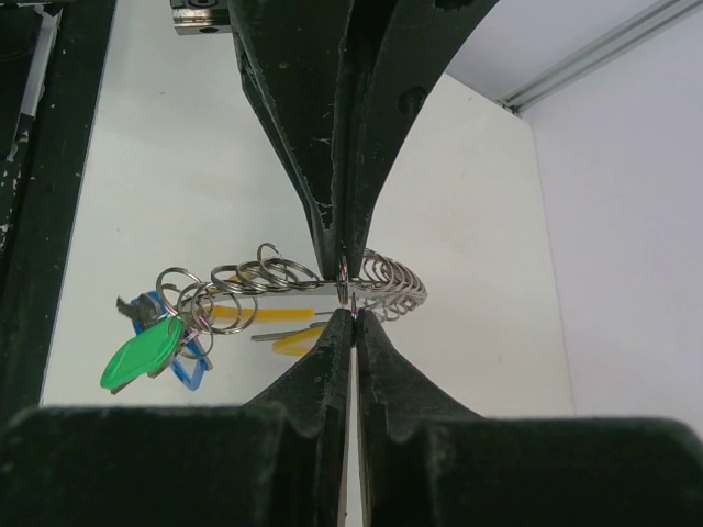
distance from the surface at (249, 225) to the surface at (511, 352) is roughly 41.7 cm
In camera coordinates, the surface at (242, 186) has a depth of 47.1 cm.
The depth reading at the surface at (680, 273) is 63.9 cm.
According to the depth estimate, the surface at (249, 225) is 46.5 cm from the camera.
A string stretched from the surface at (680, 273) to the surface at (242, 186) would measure 59.4 cm.
